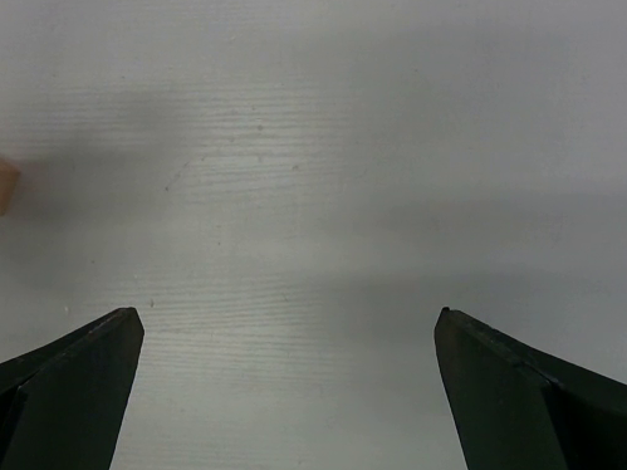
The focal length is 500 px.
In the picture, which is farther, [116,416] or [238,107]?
[238,107]

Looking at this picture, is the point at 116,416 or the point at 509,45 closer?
the point at 116,416

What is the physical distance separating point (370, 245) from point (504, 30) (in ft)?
0.435

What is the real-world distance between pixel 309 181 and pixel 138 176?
98 millimetres

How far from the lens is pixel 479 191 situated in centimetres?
27.5

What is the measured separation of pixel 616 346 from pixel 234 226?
0.735ft

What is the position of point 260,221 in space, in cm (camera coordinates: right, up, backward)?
(-3.0, 0.7, -28.0)

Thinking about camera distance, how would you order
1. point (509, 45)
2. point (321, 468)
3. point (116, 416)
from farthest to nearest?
point (321, 468)
point (509, 45)
point (116, 416)

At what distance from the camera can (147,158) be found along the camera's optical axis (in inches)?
10.95

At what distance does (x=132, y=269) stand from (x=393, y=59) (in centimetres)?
18.8

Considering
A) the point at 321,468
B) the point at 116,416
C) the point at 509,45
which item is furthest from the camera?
the point at 321,468

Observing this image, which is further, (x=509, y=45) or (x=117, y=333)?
(x=509, y=45)

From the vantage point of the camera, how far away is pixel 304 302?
0.931ft

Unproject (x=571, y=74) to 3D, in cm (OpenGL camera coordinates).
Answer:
(13.5, 8.4, -26.8)

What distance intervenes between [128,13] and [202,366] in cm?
20.5

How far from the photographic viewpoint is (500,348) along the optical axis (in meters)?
0.107

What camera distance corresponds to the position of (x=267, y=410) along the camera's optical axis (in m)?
0.291

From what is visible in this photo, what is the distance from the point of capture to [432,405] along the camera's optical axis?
0.288 metres

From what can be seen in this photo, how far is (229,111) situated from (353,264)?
11.0 centimetres

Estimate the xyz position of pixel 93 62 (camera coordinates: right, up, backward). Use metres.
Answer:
(-0.124, 0.097, -0.273)

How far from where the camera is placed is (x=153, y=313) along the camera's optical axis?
287 mm

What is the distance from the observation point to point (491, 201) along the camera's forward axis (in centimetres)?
27.5

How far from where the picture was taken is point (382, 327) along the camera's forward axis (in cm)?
28.4
